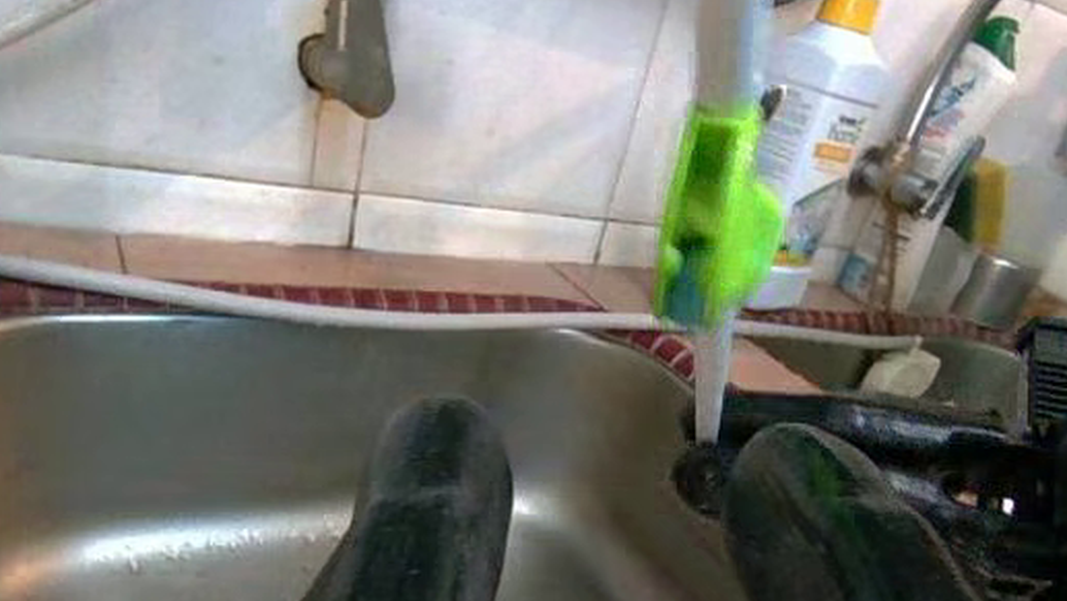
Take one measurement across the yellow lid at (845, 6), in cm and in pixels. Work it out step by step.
Actual size ≈ 3.8 cm
Edge pixels: (824, 0), (875, 16)
Size in the image = sqrt((875 - 824)^2 + (16 - 0)^2) = 53 px
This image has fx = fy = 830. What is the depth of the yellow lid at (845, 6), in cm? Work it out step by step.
Depth = focal length * actual size / size in the image = 830 * 3.8 / 53 = 59.5 cm
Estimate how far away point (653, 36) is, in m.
0.571
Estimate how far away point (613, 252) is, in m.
0.646
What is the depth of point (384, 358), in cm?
48.0
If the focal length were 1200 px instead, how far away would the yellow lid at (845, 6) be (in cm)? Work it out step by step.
Depth = focal length * actual size / size in the image = 1200 * 3.8 / 53 = 86.0 cm
